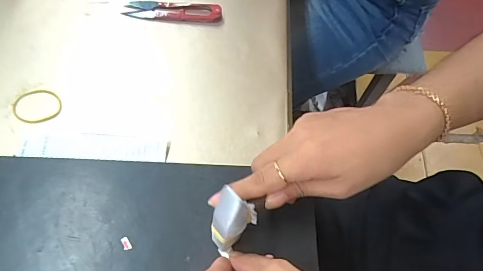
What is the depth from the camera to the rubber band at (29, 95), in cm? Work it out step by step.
Edges: (11, 106), (62, 106)
Actual size across the view ≈ 5.4 cm
Apparent size = 62 − 11 = 51 px
Focal length ≈ 370 px
Depth = focal length × actual size ÷ apparent size = 370 × 5.4 ÷ 51 = 39.2 cm
